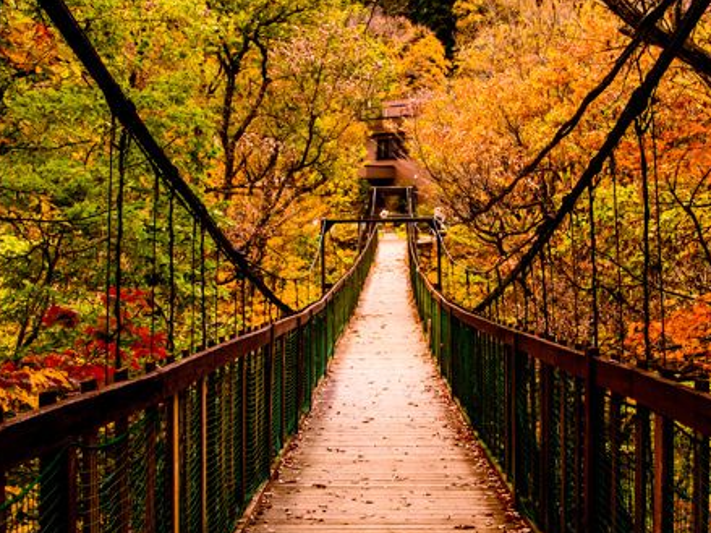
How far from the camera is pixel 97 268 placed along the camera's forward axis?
325 inches

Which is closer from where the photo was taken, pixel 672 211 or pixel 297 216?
pixel 672 211

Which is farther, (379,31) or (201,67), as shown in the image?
(379,31)

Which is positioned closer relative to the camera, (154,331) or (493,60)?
(154,331)

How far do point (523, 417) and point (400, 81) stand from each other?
25356 mm

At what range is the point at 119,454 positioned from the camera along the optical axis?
253 centimetres

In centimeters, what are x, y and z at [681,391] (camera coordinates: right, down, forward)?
(98, 37, 230)

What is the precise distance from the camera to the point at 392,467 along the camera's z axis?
6.24 meters

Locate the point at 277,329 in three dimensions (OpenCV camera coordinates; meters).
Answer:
(-0.59, 0.48, 5.98)

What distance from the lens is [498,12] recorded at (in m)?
24.2

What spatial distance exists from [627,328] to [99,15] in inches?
294

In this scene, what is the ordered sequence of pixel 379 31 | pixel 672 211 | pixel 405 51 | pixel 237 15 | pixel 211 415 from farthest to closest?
pixel 405 51, pixel 379 31, pixel 237 15, pixel 672 211, pixel 211 415

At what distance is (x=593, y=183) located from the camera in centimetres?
414

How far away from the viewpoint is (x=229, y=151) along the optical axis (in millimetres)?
15373

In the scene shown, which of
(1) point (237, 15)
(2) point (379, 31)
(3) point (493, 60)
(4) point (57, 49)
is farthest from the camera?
(2) point (379, 31)

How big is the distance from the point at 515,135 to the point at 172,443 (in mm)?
11298

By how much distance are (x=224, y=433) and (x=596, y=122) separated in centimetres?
936

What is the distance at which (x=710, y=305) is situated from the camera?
7159 mm

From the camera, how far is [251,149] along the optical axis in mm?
17353

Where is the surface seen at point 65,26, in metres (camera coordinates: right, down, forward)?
(-0.90, -0.75, 2.44)

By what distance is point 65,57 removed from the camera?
26.2 ft

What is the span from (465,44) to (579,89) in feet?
52.7

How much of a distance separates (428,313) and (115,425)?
13.5 meters
